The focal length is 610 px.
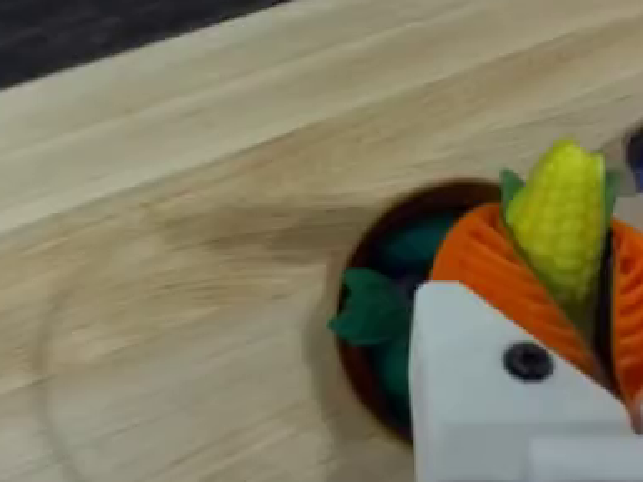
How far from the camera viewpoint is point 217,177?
0.396 meters

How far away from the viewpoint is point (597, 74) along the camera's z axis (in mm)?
423

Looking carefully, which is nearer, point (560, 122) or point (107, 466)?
point (107, 466)

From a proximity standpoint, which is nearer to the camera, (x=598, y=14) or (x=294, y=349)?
(x=294, y=349)

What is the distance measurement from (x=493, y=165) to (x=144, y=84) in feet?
0.770

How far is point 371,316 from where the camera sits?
0.269m

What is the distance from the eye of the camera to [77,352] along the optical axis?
14.70 inches

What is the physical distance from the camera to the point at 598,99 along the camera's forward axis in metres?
0.420

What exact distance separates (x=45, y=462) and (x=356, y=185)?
0.238 m

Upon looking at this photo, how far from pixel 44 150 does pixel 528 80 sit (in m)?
0.322

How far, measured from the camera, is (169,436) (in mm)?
366

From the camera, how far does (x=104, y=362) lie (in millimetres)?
373

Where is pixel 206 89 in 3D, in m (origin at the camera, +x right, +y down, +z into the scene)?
(-0.074, -0.099, 0.407)

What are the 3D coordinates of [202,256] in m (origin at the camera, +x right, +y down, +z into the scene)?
(-0.071, 0.009, 0.387)

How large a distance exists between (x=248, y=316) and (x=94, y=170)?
5.12 inches

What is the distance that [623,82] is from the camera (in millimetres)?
423

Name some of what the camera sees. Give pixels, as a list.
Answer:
- small yellow-green toy vegetable (556, 220)
